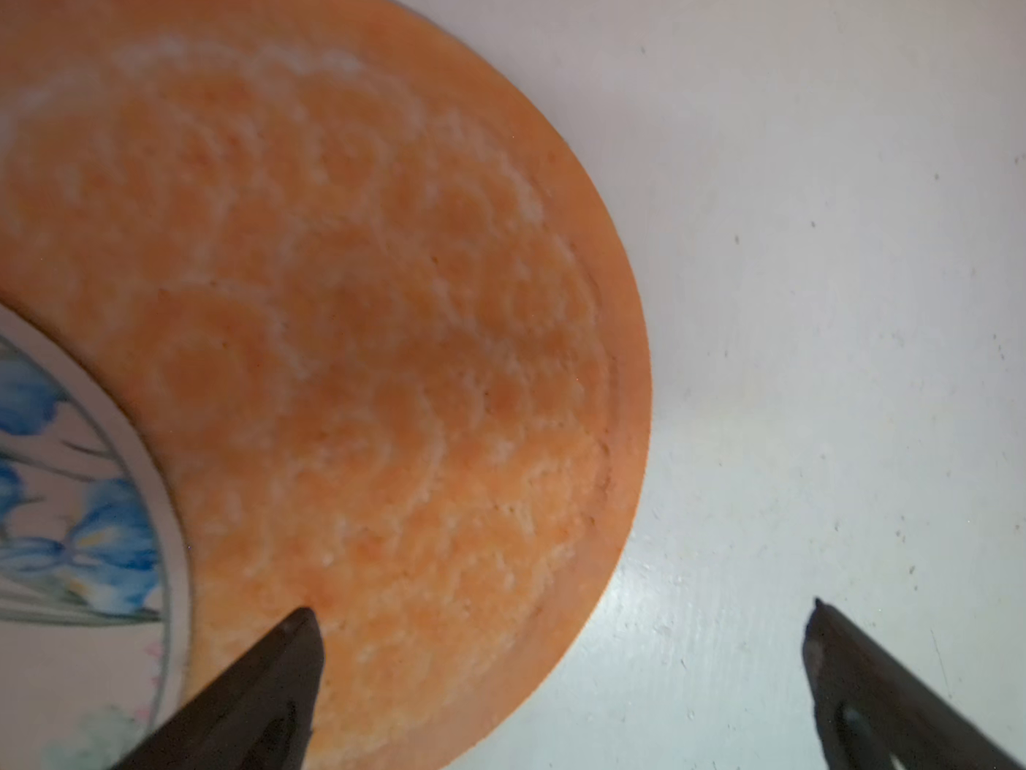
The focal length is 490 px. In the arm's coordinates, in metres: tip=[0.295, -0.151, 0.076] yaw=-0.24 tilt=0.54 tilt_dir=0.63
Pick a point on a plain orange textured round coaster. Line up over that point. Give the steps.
Plain orange textured round coaster: pixel (326, 294)
Where the gripper would land: (486, 524)
Gap right in the picture ~ -0.042 m
Gap up in the picture ~ 0.065 m
Picture right, in the arm's axes = (cos(yaw), sin(yaw)) = (cos(-0.24), sin(-0.24)) = (0.971, -0.238)
Picture up, in the arm's axes = (-sin(yaw), cos(yaw)) = (0.238, 0.971)
Move = gap right * picture right + gap up * picture up = -0.042 * (0.971, -0.238) + 0.065 * (0.238, 0.971) = (-0.025, 0.073) m
Goal = tip + move = (0.295, -0.151) + (-0.025, 0.073) = (0.270, -0.078) m
Distance to move = sqrt((-0.025)**2 + 0.073**2) = 0.077 m
Lined up before the move (within 0.02 m)? 0.077 >= 0.02, so no
